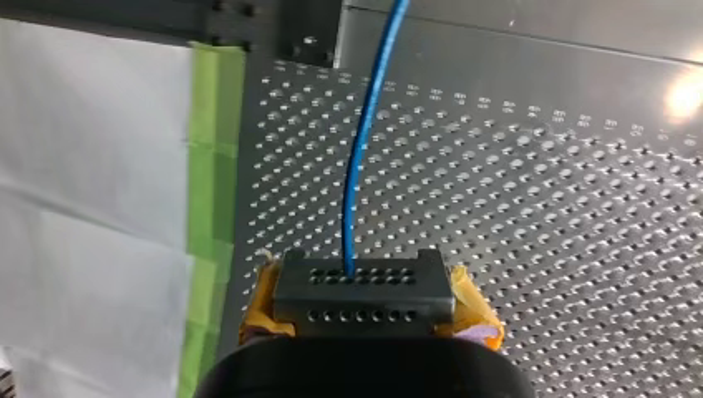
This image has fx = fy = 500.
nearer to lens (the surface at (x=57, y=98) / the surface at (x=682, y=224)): surface at (x=682, y=224)
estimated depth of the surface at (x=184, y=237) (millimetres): 524
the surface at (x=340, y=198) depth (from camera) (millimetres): 469
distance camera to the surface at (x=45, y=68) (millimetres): 500
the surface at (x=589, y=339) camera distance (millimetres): 460
